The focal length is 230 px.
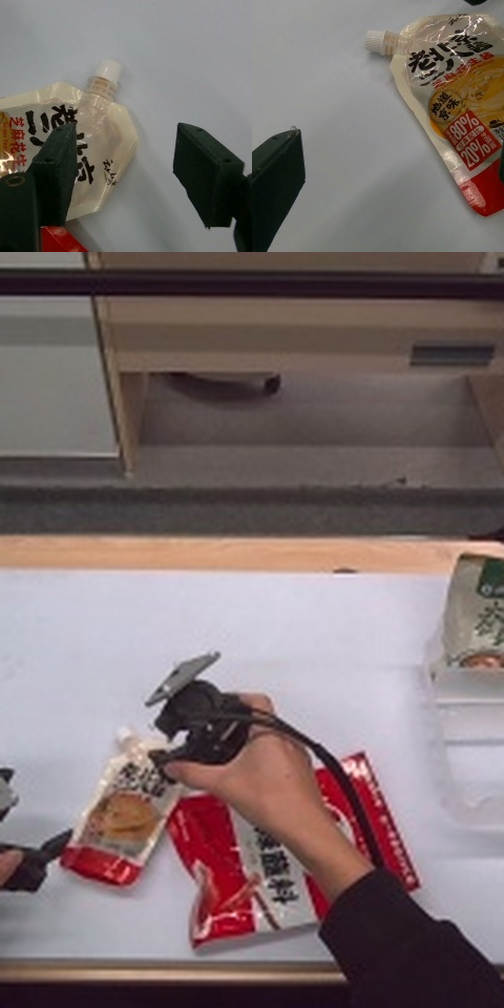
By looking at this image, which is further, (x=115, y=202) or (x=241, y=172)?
(x=115, y=202)

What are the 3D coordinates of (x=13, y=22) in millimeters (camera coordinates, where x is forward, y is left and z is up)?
(182, 94, 86)

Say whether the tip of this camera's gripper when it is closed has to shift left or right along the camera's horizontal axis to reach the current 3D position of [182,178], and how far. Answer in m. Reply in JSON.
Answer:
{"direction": "right", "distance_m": 0.024}

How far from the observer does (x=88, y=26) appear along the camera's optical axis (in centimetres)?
18.9

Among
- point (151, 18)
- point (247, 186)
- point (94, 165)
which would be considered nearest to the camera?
point (247, 186)

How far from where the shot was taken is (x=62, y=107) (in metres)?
0.151

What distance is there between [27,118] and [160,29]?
132mm

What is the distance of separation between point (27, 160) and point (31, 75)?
0.236ft

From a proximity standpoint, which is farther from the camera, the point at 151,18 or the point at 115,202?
the point at 151,18

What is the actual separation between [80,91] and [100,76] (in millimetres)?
18

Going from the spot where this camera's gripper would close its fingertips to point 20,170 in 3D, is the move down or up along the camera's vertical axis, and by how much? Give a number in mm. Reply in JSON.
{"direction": "down", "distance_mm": 18}

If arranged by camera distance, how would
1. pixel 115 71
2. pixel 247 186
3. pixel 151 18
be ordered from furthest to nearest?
pixel 151 18, pixel 115 71, pixel 247 186

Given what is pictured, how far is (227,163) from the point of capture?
0.239 feet

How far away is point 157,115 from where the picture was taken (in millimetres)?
167

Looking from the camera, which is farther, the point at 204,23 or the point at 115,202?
the point at 204,23

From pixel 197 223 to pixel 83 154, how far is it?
0.081 metres

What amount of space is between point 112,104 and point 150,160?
4.5 centimetres

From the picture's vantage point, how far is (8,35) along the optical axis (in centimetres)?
17.7

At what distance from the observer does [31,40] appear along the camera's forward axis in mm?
177

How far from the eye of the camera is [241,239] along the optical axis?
0.069 meters

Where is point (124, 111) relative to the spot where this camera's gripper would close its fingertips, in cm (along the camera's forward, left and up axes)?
(4.0, 0.1, 1.6)

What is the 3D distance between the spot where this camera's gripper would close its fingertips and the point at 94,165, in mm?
32

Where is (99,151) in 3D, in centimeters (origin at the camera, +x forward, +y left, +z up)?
(13.8, 1.7, -1.6)

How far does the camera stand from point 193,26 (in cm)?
20.3

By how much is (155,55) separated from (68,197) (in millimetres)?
140

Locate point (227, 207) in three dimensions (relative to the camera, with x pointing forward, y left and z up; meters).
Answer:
(0.077, -0.033, -0.026)

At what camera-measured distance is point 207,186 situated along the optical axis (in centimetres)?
7.9
